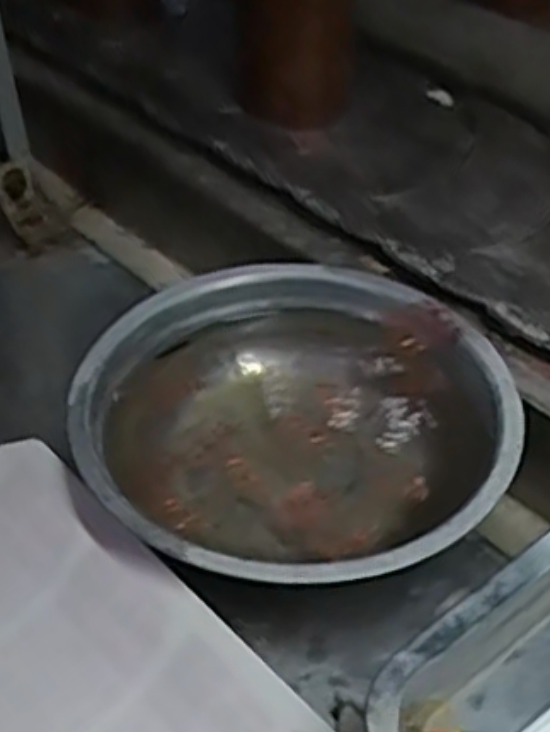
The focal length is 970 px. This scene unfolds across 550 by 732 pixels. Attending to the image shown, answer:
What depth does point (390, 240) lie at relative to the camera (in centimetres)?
59.4

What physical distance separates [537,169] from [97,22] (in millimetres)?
404

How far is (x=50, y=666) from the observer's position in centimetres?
39.9

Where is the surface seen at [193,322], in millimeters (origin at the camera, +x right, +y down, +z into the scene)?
(-45, -23, 534)

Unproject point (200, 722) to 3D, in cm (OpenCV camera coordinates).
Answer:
(-2.9, 14.1, 37.4)

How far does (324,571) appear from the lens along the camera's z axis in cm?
38.5

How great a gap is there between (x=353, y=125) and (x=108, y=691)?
47.8 cm

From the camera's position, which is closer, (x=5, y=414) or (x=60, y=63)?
(x=5, y=414)

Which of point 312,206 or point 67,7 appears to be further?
point 67,7

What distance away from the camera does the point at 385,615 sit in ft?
1.42

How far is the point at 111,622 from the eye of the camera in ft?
1.34

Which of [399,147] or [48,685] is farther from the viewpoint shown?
[399,147]

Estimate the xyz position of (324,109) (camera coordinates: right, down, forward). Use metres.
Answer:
(0.035, -0.184, 0.723)

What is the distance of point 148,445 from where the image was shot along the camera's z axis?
47.7 cm

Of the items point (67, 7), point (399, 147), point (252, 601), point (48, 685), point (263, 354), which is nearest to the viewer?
point (48, 685)

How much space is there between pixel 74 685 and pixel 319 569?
0.11 m

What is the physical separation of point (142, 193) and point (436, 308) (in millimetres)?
289

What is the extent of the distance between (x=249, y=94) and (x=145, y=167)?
0.10 m

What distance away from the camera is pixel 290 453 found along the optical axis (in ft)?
1.58

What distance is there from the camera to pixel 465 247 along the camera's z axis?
60.5cm

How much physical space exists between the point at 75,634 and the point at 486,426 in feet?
0.70

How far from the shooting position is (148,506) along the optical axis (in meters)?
0.45

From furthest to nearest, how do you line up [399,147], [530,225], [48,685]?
[399,147] > [530,225] > [48,685]
